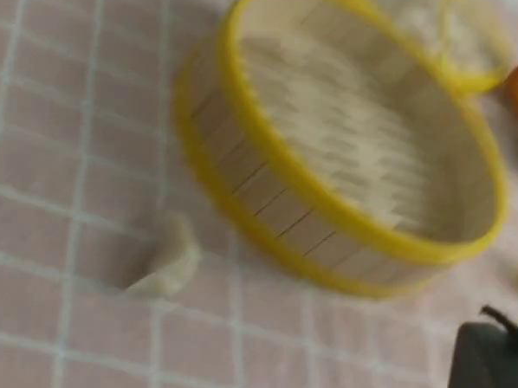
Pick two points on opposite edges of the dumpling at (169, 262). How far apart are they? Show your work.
Actual size ≈ 2.5 cm
Opposite edges: (155, 253), (192, 276)
Size in pixels = √((192 - 155)² + (276 - 253)²) = 44 px
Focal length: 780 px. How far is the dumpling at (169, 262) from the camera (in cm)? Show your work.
Distance from the camera = focal length · actual size / size in pixels = 780 · 2.5 / 44 = 44.3 cm
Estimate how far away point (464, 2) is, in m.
0.810
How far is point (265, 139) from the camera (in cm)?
42.4
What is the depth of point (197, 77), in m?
0.483
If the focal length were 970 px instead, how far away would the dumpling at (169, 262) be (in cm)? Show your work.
Distance from the camera = focal length · actual size / size in pixels = 970 · 2.5 / 44 = 55.1 cm
